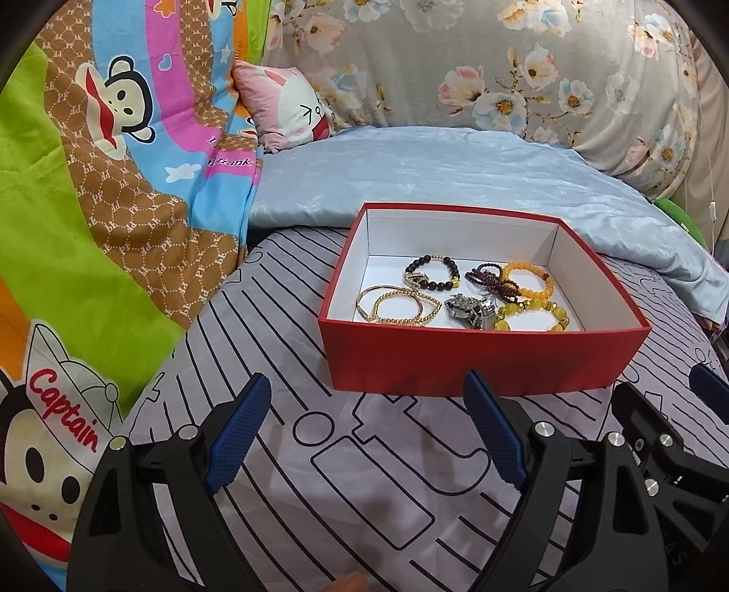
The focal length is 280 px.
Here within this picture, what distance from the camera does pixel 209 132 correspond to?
1.464 ft

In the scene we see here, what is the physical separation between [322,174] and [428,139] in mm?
544

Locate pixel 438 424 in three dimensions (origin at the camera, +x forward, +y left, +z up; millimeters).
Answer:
(160, -47, -81)

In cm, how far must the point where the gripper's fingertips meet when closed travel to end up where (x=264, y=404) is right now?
5.0

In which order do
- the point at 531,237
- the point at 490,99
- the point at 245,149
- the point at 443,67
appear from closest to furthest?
1. the point at 531,237
2. the point at 245,149
3. the point at 443,67
4. the point at 490,99

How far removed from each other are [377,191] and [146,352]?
36.4 cm

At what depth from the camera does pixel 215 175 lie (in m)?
0.406

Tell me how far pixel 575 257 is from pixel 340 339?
253mm

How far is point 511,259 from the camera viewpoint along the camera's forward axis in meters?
0.296

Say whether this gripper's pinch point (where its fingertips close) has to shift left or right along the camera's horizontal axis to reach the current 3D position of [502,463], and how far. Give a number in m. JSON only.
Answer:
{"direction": "right", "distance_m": 0.043}

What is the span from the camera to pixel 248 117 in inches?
25.55

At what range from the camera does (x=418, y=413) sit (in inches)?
6.59

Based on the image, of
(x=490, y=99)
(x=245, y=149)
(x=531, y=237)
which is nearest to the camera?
(x=531, y=237)

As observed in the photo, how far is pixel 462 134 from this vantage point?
0.859 metres

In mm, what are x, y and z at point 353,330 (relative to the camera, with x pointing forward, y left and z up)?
(144, 6, -18)

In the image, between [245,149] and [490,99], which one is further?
[490,99]

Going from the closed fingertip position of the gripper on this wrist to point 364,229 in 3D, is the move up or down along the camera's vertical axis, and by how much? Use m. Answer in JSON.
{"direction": "up", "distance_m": 0.104}

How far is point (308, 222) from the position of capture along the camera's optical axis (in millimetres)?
366

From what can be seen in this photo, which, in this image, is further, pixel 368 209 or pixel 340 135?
pixel 340 135

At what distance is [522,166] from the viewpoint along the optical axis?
0.607m

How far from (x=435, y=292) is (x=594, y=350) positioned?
158mm

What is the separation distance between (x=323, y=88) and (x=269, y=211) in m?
0.851

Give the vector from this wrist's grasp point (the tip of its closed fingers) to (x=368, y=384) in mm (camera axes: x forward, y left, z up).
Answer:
(44, -3, -22)

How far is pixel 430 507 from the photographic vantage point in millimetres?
118

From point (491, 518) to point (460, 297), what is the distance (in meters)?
0.187

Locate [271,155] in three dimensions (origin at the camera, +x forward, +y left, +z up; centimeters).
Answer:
(69.1, 26.2, 39.7)

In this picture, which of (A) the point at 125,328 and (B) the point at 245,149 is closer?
(A) the point at 125,328
